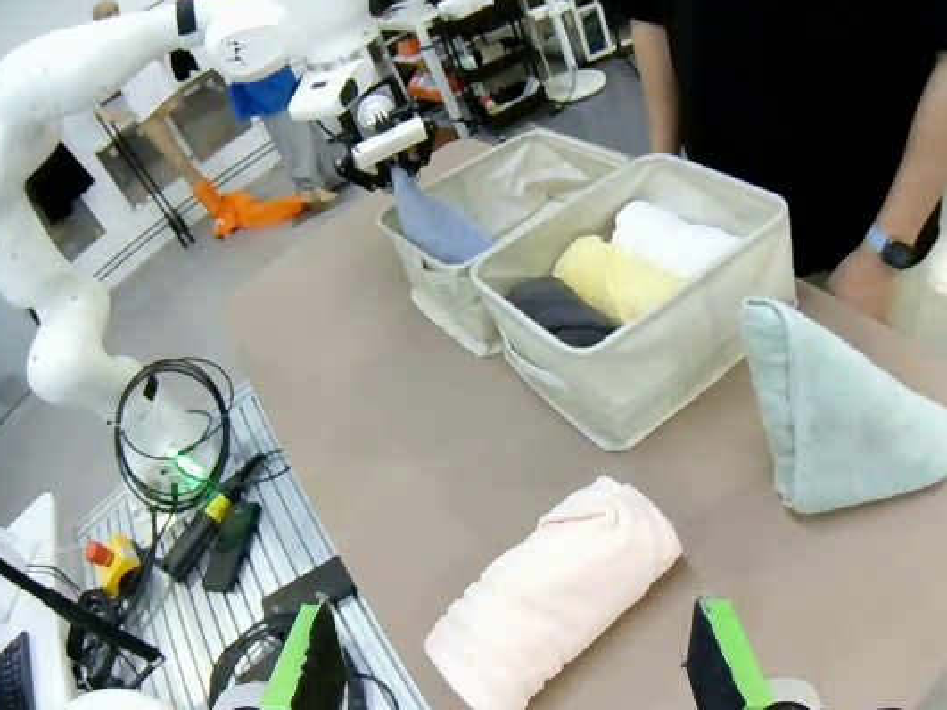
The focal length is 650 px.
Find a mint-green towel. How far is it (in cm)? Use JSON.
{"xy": [855, 437], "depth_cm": 46.0}
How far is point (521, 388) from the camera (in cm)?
72.8
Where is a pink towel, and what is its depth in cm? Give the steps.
Position in the image: (598, 552)
Edges: (455, 688), (648, 500)
Apparent span = √((648 - 455)² + (688 - 500)²) = 269 px
Physical span ≈ 21.3 cm
Distance from the camera = focal length · physical span / apparent span = 650 · 21.3 / 269 = 51.5 cm
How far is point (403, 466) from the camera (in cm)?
71.0
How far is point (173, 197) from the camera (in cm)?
376.4
